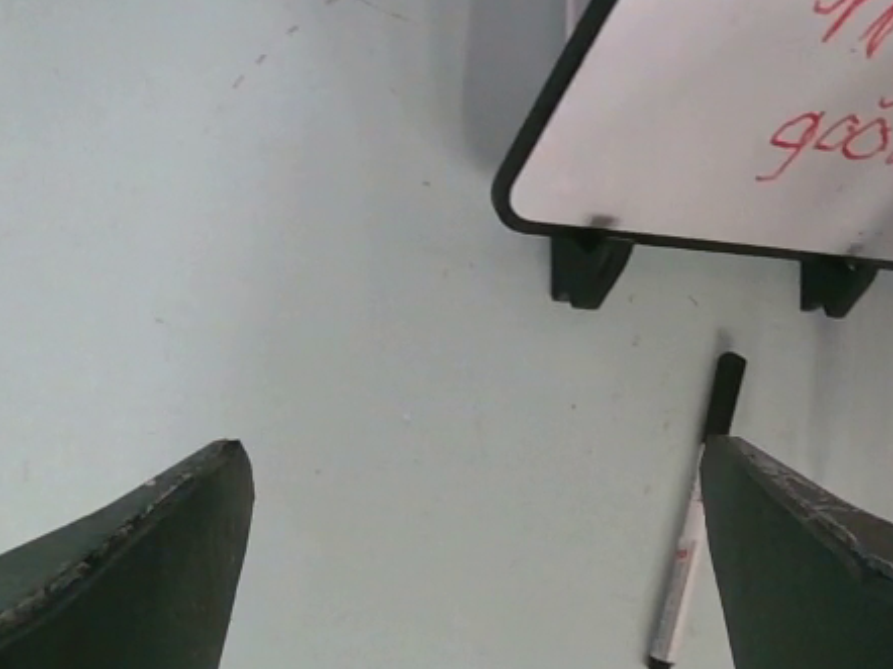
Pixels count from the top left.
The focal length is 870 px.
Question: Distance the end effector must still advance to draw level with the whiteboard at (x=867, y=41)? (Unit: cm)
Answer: 19.0 cm

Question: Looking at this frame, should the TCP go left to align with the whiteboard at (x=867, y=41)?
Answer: no

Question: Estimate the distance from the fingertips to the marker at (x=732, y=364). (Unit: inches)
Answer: 10.2 in

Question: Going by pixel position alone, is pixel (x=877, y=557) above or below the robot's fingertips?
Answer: below

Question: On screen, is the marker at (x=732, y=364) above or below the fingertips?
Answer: above

